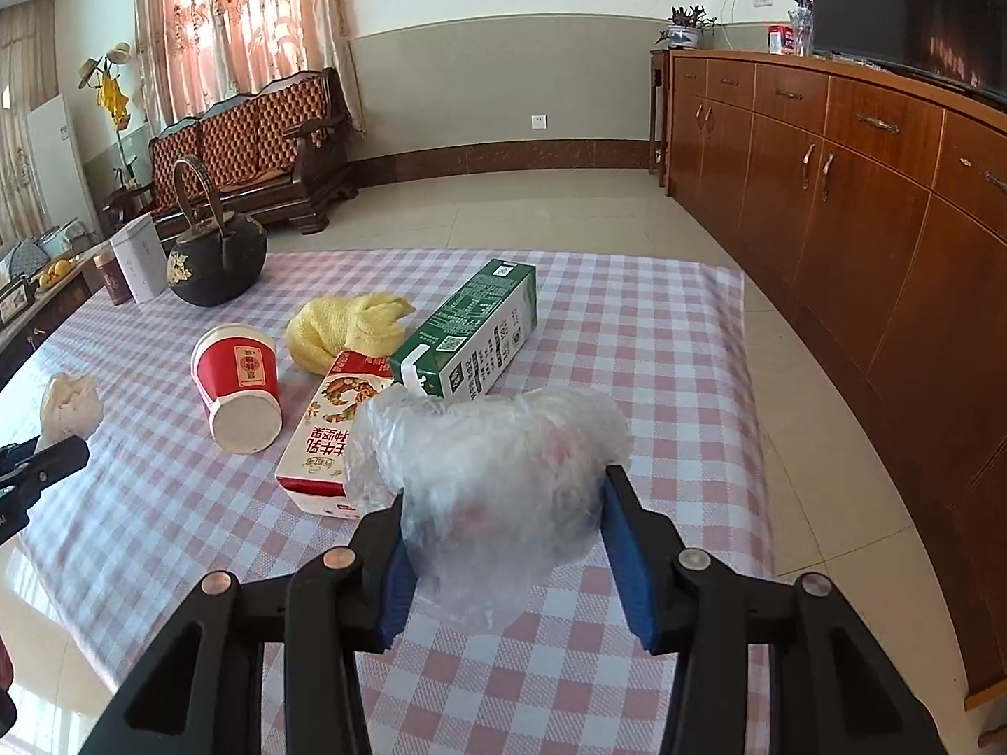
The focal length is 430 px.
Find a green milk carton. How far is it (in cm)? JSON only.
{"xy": [471, 331], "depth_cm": 25.3}
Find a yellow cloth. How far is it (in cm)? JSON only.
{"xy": [348, 327], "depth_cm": 28.3}
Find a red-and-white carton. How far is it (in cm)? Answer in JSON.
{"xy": [331, 432], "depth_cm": 22.5}
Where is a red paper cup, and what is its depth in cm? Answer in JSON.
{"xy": [240, 383], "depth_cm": 24.5}
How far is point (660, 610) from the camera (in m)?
0.07
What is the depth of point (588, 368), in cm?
30.1
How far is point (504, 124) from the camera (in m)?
2.25
